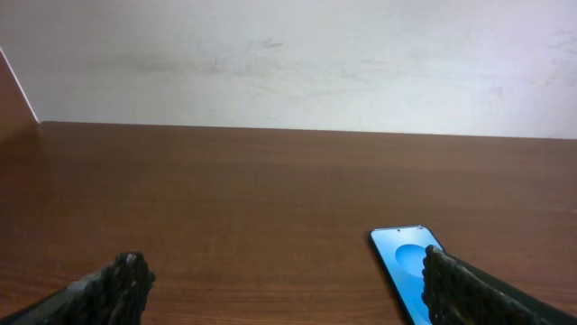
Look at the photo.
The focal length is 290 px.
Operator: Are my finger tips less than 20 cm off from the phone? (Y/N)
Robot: N
